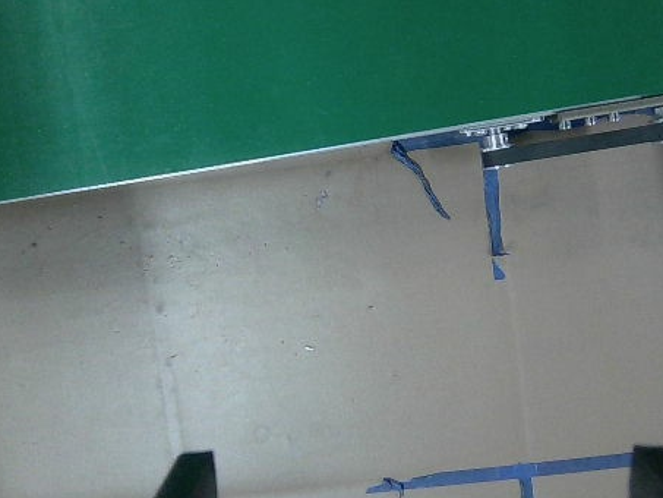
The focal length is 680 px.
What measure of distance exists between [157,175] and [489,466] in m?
0.303

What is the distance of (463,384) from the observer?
481mm

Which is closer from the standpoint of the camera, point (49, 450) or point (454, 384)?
point (454, 384)

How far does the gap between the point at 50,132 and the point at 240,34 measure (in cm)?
13.0

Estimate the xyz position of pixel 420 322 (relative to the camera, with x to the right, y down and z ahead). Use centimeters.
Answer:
(6.3, 5.2, 47.9)

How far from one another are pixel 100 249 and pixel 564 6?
35.0 cm

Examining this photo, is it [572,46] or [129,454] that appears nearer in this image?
[572,46]

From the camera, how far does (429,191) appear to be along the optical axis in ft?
1.527

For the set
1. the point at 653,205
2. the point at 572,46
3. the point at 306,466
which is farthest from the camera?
the point at 306,466

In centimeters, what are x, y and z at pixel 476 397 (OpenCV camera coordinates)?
(10.2, 10.5, 48.1)

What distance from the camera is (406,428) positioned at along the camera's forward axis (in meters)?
0.490

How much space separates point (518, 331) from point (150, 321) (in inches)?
10.35

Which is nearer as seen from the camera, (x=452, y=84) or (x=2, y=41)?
(x=452, y=84)

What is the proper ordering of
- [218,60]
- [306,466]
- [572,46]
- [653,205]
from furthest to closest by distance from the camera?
[306,466] > [653,205] > [218,60] > [572,46]

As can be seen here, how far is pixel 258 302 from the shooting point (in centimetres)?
49.1

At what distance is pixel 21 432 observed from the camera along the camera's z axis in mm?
524

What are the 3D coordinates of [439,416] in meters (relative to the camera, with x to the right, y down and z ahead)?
(0.077, 0.119, 0.486)

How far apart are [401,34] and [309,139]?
0.081 meters

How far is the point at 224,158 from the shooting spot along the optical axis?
15.95 inches

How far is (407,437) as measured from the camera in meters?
0.491

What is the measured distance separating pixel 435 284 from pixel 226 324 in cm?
15.2

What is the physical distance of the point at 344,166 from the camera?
471mm

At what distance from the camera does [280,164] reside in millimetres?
475
